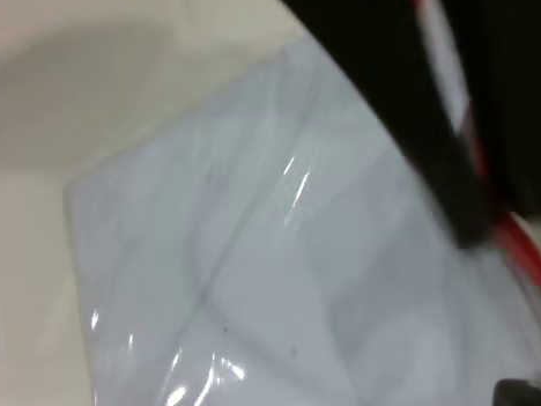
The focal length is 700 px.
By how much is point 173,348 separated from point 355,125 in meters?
0.13

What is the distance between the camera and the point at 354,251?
11.43 inches

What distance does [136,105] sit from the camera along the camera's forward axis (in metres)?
0.41

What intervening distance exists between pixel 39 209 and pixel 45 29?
162 millimetres

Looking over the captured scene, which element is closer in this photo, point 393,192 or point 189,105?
point 393,192

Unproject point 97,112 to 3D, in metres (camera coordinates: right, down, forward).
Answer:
(-0.102, -0.053, 0.421)

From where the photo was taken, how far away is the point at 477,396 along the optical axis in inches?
7.92

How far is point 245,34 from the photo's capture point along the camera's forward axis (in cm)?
40.2

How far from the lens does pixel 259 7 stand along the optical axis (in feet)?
1.34

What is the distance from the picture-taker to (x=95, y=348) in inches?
12.72

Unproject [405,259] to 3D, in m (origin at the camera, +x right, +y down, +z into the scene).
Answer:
(0.050, 0.021, 0.259)

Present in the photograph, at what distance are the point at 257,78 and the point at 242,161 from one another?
2.15 inches

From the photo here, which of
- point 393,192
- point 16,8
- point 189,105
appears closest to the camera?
point 393,192

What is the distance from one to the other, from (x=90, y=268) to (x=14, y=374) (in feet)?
0.20

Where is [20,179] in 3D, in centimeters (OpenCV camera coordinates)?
(-14.6, -1.3, 41.7)

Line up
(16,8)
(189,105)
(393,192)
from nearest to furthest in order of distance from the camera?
(393,192)
(189,105)
(16,8)

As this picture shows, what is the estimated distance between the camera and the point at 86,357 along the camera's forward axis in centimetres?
32.2

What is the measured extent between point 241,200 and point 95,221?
0.09 m

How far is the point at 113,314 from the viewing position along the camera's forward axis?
0.33 metres

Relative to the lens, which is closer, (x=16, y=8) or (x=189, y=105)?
(x=189, y=105)

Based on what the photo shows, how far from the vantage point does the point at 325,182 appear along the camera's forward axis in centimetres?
31.8

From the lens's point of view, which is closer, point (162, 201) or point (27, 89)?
point (162, 201)

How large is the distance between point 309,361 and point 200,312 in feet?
0.21
